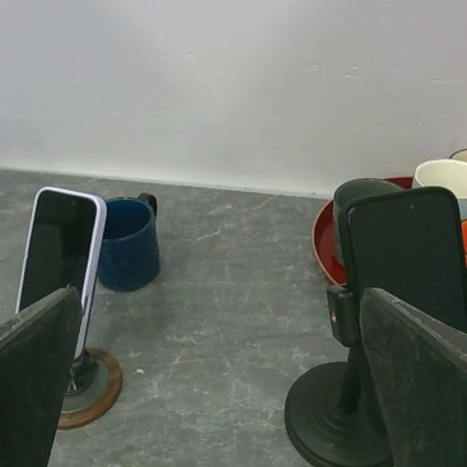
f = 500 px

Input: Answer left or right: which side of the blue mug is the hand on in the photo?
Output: Right
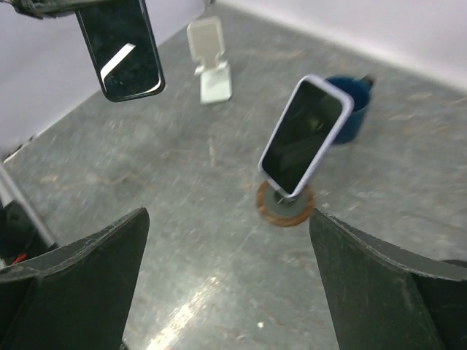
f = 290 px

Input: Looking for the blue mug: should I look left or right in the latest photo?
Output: Right
